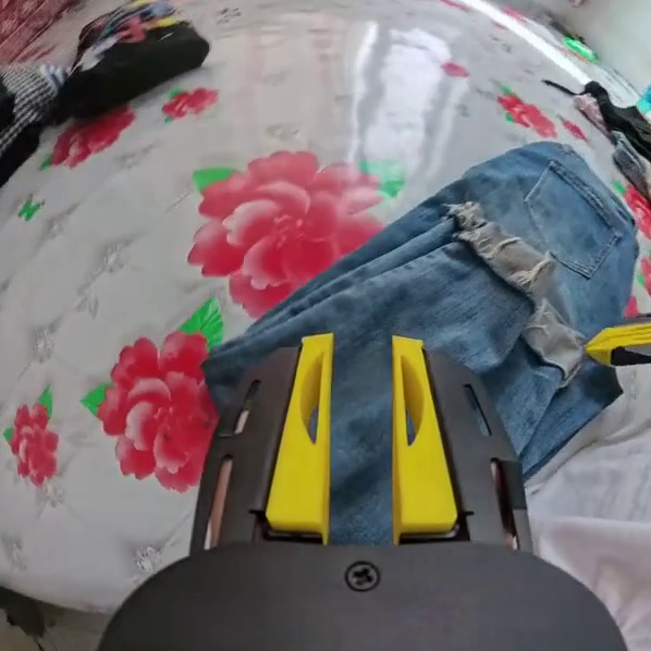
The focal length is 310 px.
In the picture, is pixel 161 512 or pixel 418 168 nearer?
pixel 161 512

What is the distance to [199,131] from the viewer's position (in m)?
0.374

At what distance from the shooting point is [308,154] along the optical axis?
368 mm

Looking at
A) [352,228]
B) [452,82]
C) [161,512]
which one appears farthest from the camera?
[452,82]

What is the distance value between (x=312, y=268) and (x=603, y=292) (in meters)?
0.397

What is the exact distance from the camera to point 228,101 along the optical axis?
398 mm

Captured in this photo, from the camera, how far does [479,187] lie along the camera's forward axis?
0.329m

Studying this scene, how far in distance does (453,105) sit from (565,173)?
0.236 metres

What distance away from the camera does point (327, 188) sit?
34.9 centimetres

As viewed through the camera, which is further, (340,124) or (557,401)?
(340,124)

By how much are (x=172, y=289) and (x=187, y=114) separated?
0.977 ft

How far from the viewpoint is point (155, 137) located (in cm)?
36.8

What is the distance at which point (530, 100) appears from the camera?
517mm

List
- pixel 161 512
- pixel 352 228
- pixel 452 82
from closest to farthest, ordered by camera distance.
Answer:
pixel 161 512 → pixel 352 228 → pixel 452 82

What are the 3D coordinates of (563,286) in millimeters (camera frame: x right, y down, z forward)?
(294, -52, 307)

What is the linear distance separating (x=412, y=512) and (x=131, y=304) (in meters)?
0.331

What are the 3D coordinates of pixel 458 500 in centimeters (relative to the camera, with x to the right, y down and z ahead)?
(3.1, 4.1, 6.1)

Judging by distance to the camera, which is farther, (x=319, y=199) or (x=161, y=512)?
(x=319, y=199)

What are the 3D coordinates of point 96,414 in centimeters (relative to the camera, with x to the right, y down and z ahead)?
(-23.5, 8.5, 25.8)

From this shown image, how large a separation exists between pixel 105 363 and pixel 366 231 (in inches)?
12.33

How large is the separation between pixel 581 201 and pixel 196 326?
561 millimetres

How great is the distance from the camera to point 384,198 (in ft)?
1.154

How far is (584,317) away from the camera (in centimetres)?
30.4
